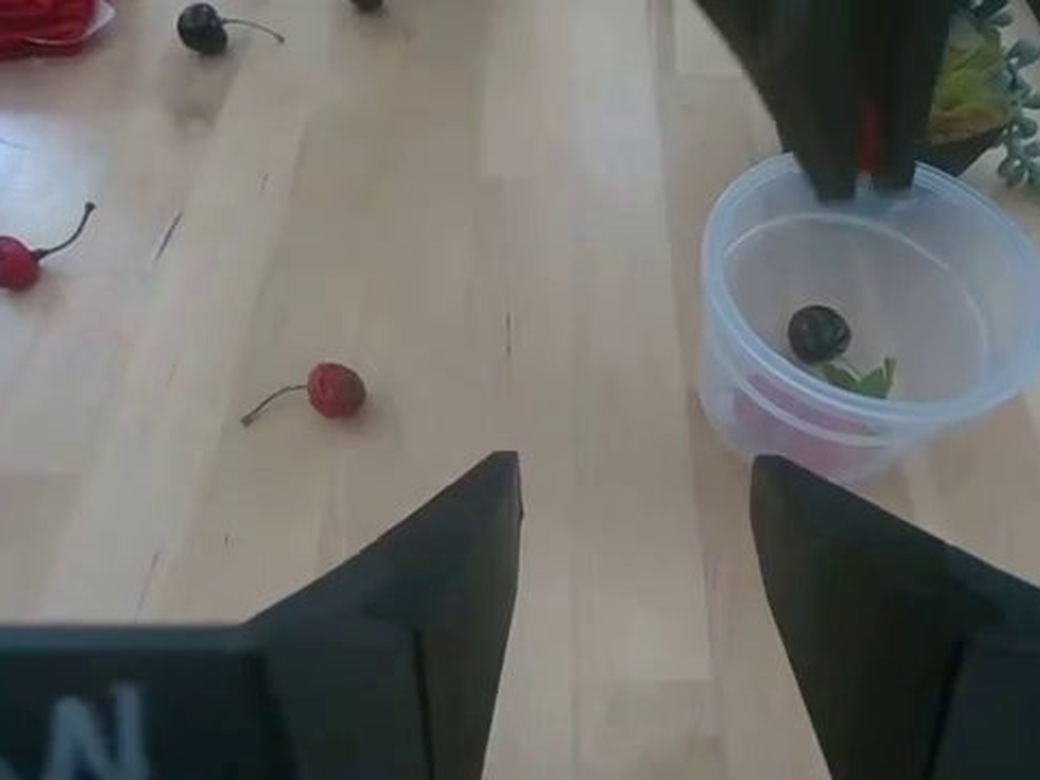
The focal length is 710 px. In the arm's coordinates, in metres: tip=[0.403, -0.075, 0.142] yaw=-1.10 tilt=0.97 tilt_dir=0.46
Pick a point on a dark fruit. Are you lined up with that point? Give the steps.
Dark fruit: pixel (815, 332)
Going straight down, the gripper lands at: (588, 711)
Error right in the image ≈ 0.084 m
Error up in the image ≈ 0.123 m
Image right, in the arm's axes = (cos(yaw), sin(yaw)) = (cos(-1.10), sin(-1.10)) = (0.454, -0.891)
Image up, in the arm's axes = (-sin(yaw), cos(yaw)) = (0.891, 0.454)
Move = error right × image right + error up × image up = 0.084 × (0.454, -0.891) + 0.123 × (0.891, 0.454) = (0.148, -0.019) m
Target = tip + move = (0.403, -0.075) + (0.148, -0.019) = (0.551, -0.094) m
Distance to move = √(0.148² + (-0.019)²) = 0.149 m
Lined up (within 0.02 m)? 0.149 ≥ 0.02, so no
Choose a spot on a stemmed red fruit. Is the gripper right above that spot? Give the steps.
Stemmed red fruit: pixel (332, 391)
Going straight down, the gripper lands at: (588, 711)
Error right in the image ≈ -0.098 m
Error up in the image ≈ 0.110 m
Image right, in the arm's axes = (cos(yaw), sin(yaw)) = (cos(-1.10), sin(-1.10)) = (0.454, -0.891)
Image up, in the arm's axes = (-sin(yaw), cos(yaw)) = (0.891, 0.454)
Move = error right × image right + error up × image up = -0.098 × (0.454, -0.891) + 0.110 × (0.891, 0.454) = (0.054, 0.137) m
Target = tip + move = (0.403, -0.075) + (0.054, 0.137) = (0.457, 0.062) m
Distance to move = √(0.054² + 0.137²) = 0.147 m
Lined up (within 0.02 m)? 0.147 ≥ 0.02, so no
